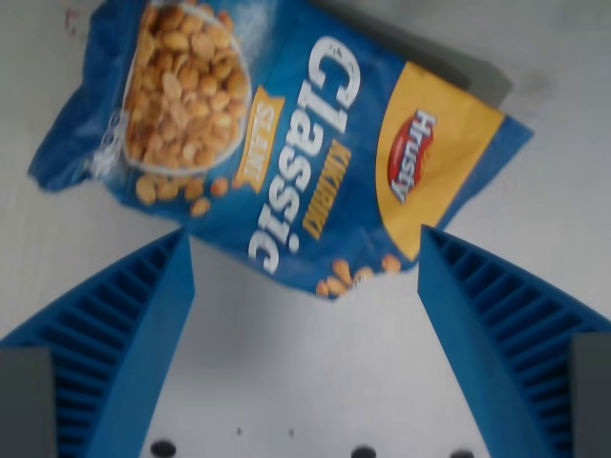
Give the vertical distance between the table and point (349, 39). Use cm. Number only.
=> 1.6
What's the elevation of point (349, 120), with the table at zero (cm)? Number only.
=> 2.0
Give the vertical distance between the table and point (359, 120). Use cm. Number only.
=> 2.0
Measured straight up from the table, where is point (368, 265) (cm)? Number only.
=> 3.3
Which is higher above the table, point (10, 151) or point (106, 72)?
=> point (106, 72)
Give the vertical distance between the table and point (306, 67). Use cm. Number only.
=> 1.6
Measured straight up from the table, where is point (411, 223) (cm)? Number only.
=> 3.4
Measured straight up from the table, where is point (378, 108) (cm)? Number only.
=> 2.1
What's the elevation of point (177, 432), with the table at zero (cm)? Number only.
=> 0.0
